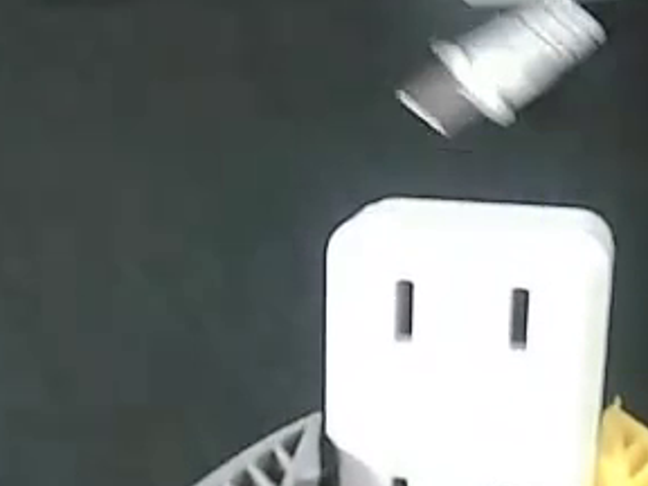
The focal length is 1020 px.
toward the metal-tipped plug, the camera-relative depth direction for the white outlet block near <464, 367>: farther
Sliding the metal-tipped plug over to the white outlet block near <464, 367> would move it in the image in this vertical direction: down.
